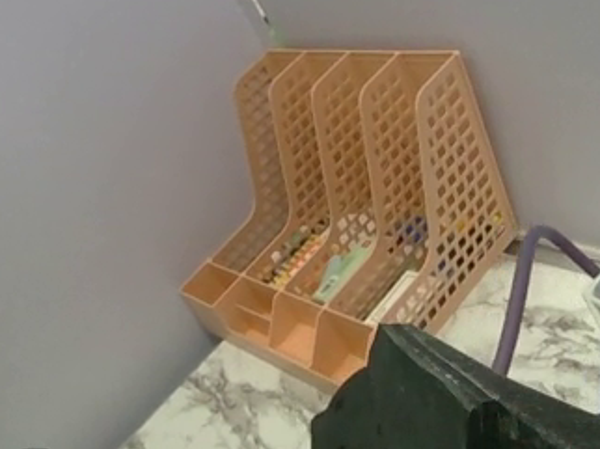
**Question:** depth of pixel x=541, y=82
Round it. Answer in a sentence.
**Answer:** That's 32 inches.

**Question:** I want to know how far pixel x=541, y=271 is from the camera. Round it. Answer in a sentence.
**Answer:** I'd say 37 inches.

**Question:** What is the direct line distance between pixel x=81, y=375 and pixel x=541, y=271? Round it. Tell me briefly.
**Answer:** Approximately 24 inches.

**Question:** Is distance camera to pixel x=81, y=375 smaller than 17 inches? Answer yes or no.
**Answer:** no

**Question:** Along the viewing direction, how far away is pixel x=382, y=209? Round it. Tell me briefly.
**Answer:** Roughly 36 inches from the viewpoint.

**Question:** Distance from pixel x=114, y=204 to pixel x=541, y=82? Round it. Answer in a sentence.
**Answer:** They're about 21 inches apart.

